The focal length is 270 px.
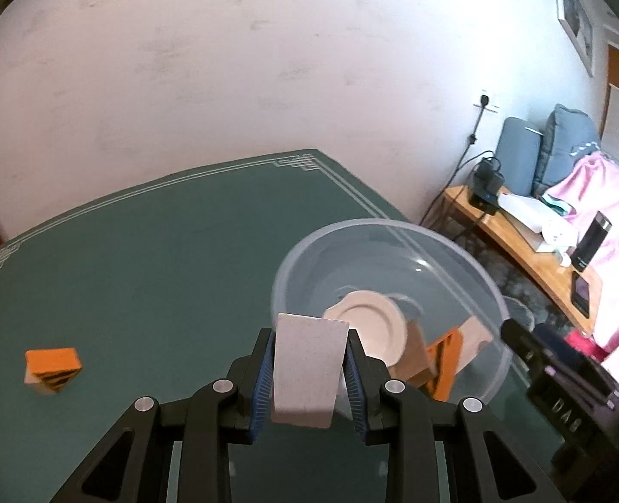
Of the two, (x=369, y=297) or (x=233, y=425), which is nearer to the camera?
(x=233, y=425)

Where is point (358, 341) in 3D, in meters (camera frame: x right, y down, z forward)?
(0.020, 0.037, 0.103)

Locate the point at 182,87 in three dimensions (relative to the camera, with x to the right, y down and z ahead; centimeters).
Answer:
(-22.3, -29.7, 36.6)

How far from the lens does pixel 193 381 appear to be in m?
0.177

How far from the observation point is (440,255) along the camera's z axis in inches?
11.23

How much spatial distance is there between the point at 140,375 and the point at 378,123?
64.7 cm

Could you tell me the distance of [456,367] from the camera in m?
0.171

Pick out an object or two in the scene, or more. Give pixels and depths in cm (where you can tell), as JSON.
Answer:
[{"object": "orange striped block", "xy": [53, 369]}, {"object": "green table", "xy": [156, 251], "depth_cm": 28.5}, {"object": "clear plastic bowl", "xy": [457, 251]}, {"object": "white block", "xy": [306, 373], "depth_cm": 10.2}]

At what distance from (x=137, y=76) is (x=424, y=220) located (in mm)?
877

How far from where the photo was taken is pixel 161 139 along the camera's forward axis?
0.409 metres

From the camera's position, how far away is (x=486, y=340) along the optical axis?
0.174 metres

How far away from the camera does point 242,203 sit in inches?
14.41

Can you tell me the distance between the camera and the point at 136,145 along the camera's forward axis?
39.0 centimetres

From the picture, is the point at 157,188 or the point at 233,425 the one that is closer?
the point at 233,425

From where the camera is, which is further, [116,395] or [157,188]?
[157,188]

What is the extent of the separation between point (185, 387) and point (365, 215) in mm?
305

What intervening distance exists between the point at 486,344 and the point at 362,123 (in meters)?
0.531

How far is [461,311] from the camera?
0.799ft
